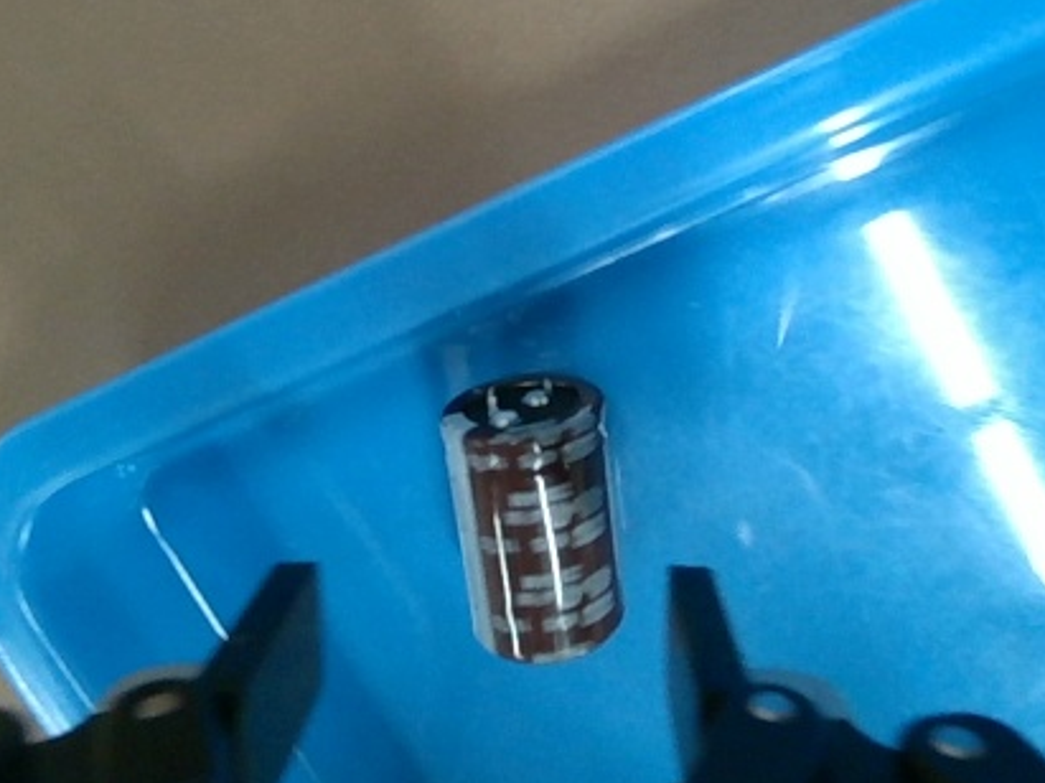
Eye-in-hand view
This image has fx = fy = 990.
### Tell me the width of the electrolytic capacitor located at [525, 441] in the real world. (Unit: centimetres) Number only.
2.7

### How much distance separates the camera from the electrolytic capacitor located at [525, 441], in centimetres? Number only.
16.7

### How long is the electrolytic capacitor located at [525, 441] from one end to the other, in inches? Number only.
2.0

